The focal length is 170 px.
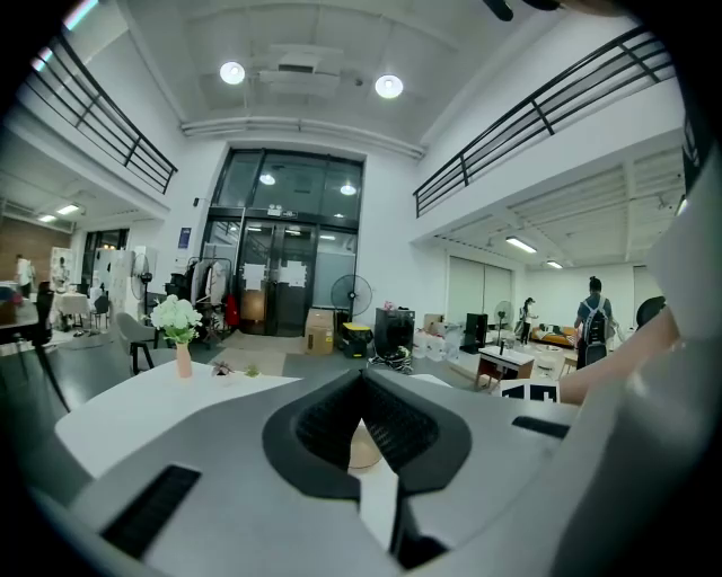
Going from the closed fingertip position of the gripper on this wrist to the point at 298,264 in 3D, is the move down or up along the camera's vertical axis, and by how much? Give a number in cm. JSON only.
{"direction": "up", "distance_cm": 55.2}

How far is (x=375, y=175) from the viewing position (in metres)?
4.051

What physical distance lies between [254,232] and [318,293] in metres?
2.119

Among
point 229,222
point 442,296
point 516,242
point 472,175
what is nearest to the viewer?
point 472,175

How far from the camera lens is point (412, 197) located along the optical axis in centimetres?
428.1

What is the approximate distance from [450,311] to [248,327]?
5.318 m

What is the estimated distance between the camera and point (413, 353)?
325.8 centimetres

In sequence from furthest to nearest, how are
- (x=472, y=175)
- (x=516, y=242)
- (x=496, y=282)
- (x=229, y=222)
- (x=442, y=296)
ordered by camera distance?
(x=496, y=282) > (x=442, y=296) > (x=229, y=222) > (x=516, y=242) > (x=472, y=175)

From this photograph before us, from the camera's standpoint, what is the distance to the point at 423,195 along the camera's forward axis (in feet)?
12.980

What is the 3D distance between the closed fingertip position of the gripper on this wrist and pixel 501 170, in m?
3.035

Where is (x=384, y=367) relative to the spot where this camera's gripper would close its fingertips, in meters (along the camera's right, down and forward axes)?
(0.401, 1.310, 2.555)

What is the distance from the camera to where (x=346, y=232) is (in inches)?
163.58

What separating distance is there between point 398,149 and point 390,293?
3.974 metres

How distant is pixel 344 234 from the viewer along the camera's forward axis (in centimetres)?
413.9

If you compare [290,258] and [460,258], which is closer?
[290,258]

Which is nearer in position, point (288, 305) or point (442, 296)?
point (288, 305)

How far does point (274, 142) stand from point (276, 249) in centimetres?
291.9

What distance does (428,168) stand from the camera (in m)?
3.830

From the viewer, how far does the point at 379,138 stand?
3648mm

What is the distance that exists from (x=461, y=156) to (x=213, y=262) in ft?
17.320

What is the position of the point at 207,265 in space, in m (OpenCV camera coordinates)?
(-3.110, -0.417, 2.826)

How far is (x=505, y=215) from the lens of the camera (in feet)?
7.997

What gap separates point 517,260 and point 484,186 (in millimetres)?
5491

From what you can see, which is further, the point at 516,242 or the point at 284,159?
the point at 284,159

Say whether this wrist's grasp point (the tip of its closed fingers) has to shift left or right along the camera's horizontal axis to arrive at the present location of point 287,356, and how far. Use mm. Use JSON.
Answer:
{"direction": "left", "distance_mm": 1240}

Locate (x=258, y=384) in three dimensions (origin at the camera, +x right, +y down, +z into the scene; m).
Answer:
(-0.360, 0.357, 0.516)

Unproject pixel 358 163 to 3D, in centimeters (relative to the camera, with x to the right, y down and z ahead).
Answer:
(-3.3, -350.1, 432.6)
